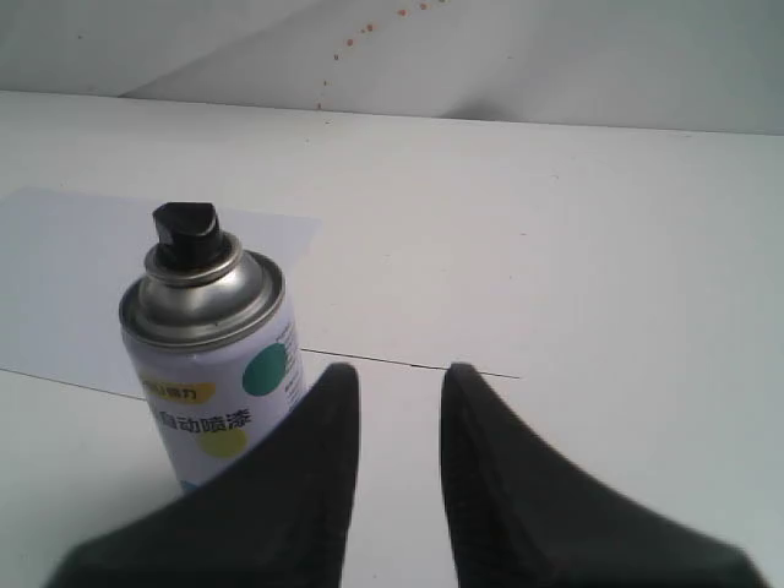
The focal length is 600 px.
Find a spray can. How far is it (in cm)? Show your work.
Location: (214, 354)
Edge pixels: (133, 365), (289, 303)
Span in pixels = √((289 - 133)² + (365 - 303)²) = 168 px
True span ≈ 5.7 cm
Depth = focal length × true span / span in pixels = 600 × 5.7 / 168 = 20.4 cm
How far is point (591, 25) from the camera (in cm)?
59.7
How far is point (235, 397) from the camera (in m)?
0.216
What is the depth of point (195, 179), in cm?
59.2
